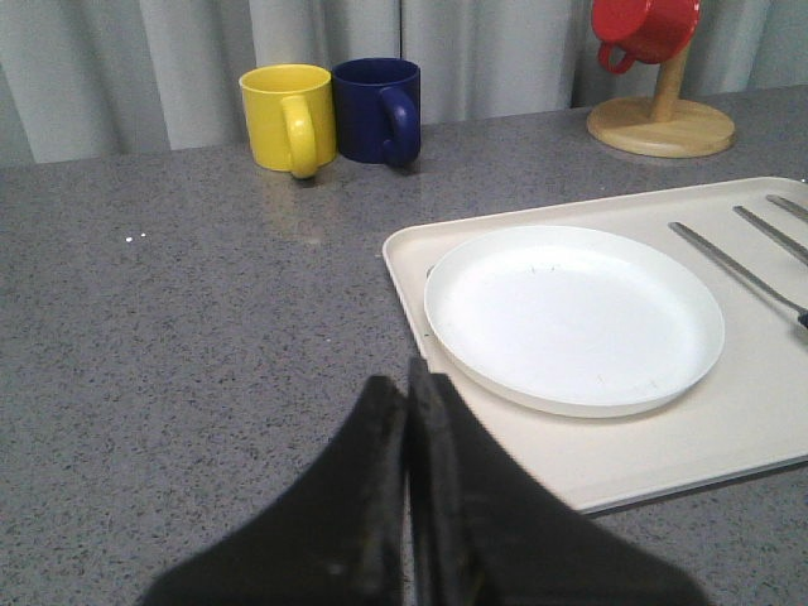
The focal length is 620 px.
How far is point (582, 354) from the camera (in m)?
0.38
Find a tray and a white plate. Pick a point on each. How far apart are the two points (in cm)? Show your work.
Tray: pixel (736, 426), depth ≈ 33.5 cm
White plate: pixel (571, 321), depth ≈ 40.6 cm
Offset in the image plane ≈ 8.6 cm
Depth offset = 40.6 - 33.5 = 7.1 cm
Total distance = √(offset in the image plane² + depth offset²) = √(8.6² + 7.1²) = 11.2 cm
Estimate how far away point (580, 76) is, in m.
0.73
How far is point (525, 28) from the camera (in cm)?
66.7
